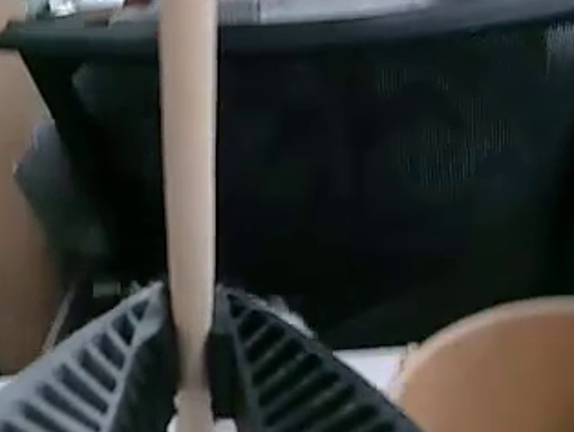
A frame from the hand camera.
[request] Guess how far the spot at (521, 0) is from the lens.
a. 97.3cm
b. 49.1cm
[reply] b.
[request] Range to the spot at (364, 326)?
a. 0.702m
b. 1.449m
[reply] a.
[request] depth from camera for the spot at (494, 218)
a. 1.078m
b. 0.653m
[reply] b.
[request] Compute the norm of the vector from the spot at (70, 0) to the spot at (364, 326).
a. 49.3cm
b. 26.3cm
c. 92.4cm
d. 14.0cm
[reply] c.
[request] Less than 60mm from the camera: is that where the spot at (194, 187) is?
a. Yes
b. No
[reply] b.
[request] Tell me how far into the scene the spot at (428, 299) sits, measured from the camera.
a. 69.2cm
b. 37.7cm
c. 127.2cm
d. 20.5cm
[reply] a.
